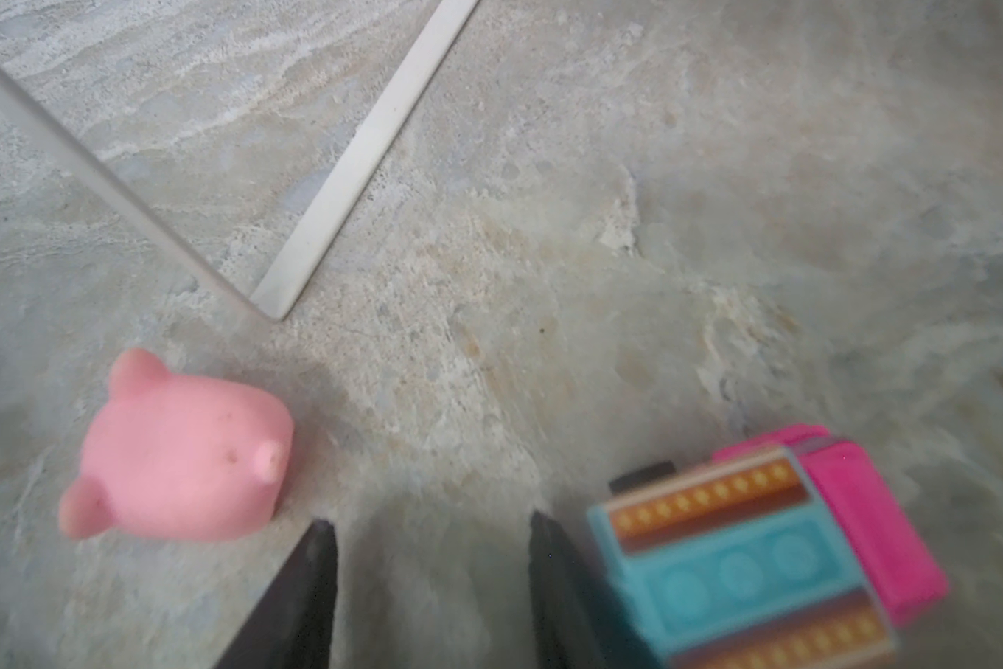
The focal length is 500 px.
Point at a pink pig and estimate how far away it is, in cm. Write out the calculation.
Pixel: (187, 442)
Edge pixels: (86, 436), (275, 501)
Size in the image = √((275 − 86)² + (501 − 436)²) = 200 px
Actual size ≈ 4.0 cm
Distance = focal length × actual size ÷ size in the image = 500 × 4.0 ÷ 200 = 10.0 cm
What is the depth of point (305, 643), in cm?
7.3
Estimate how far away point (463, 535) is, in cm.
10.3
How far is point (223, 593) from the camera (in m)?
0.10
